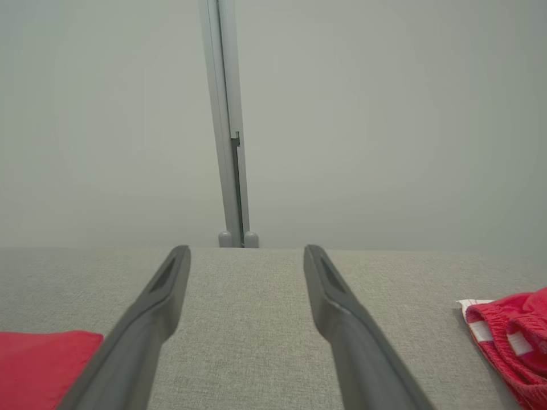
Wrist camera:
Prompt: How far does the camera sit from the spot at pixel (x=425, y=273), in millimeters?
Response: 376 mm

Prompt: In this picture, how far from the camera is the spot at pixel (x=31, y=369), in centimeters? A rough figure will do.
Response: 17 cm

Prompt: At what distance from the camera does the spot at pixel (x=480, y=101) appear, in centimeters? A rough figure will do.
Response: 63 cm

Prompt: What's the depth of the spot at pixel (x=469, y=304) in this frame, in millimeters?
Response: 283 mm

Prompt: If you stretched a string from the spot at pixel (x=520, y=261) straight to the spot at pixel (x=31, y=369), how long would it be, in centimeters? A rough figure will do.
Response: 59 cm

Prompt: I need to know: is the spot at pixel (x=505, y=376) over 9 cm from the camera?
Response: yes

